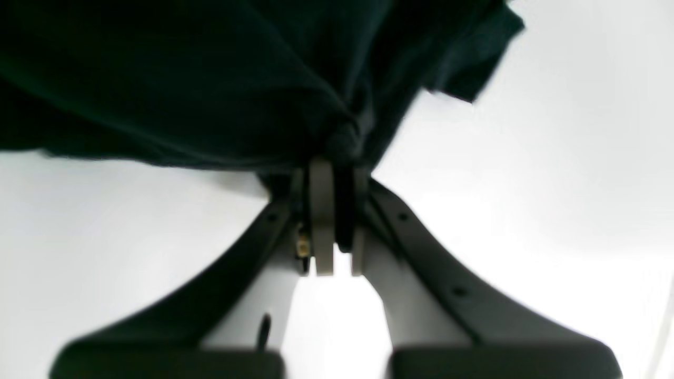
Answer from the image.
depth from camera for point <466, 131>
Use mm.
Approximately 234 mm
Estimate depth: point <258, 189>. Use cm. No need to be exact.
Approximately 18 cm
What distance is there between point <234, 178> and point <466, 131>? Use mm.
Approximately 182 mm
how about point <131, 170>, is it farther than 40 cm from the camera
No
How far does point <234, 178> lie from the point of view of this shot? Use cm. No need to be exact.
Approximately 18 cm
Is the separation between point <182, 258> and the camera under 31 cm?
Yes
